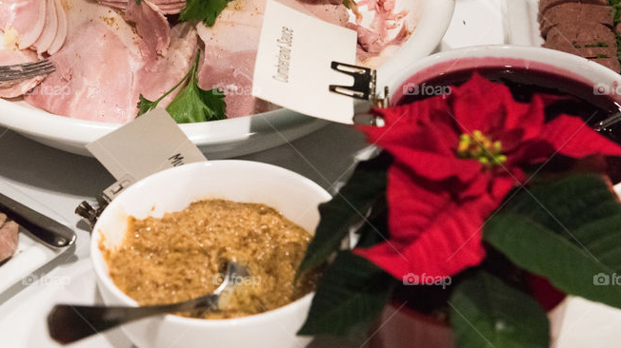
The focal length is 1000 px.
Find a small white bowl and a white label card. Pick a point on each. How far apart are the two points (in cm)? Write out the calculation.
Small white bowl: at (547, 65), depth ≈ 54.6 cm
White label card: at (303, 63), depth ≈ 57.3 cm
Offset across the image ≈ 13.0 cm
Depth offset = 57.3 − 54.6 = 2.7 cm
Distance = √(offset across the image² + depth offset²) = √(13.0² + 2.7²) = 13.3 cm
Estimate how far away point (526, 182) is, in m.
0.459
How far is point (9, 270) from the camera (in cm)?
58.4
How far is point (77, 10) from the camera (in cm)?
74.2
